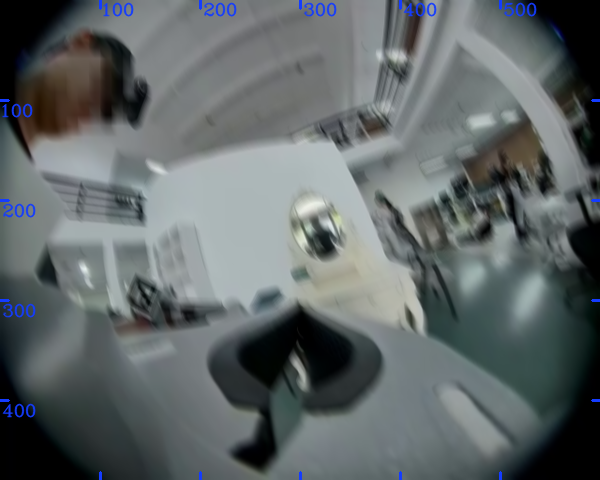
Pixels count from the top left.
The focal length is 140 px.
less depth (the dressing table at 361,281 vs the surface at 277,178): dressing table at 361,281
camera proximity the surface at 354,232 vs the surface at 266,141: surface at 354,232
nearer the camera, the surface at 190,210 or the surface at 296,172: surface at 296,172
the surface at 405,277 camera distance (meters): 0.68
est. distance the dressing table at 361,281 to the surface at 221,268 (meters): 1.50
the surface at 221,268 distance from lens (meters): 1.54
